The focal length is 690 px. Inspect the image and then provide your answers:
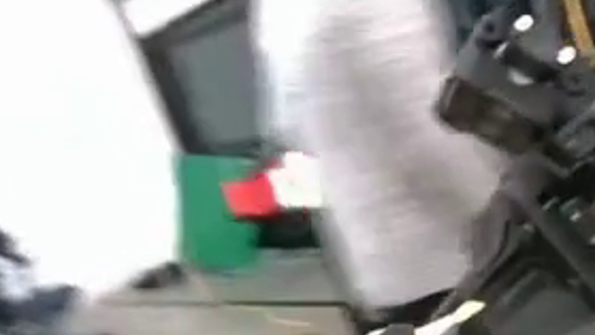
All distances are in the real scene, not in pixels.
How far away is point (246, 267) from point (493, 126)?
476.7cm

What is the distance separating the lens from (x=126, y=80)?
16.003ft

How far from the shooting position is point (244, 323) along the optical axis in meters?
3.974

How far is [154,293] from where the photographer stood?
4.973 m

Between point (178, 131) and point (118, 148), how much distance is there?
0.500 m

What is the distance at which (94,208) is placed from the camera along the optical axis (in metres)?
4.710

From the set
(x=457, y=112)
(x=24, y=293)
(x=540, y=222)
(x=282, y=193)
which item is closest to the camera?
(x=540, y=222)

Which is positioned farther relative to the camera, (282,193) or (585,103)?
(282,193)

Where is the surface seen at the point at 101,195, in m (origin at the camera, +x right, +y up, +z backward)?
(-1.205, -0.192, -4.731)

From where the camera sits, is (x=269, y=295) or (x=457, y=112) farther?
(x=269, y=295)

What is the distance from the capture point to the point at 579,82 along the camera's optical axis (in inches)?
9.80

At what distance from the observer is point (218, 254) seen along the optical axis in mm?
4916

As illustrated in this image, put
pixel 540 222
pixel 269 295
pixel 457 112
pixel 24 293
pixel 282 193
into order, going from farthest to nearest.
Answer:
pixel 269 295
pixel 24 293
pixel 282 193
pixel 457 112
pixel 540 222

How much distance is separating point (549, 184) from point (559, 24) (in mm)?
66

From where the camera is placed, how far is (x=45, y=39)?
4.499 metres

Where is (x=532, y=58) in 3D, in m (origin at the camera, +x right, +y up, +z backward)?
(0.088, 0.041, -0.252)

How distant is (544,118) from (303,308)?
12.115ft

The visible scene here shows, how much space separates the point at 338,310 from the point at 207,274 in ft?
5.220

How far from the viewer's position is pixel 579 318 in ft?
0.758

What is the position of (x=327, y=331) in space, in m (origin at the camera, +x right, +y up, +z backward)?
(0.151, -0.814, -3.415)

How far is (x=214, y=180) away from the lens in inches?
189.75

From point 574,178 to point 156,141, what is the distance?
4909 mm

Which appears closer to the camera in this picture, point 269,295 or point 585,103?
point 585,103
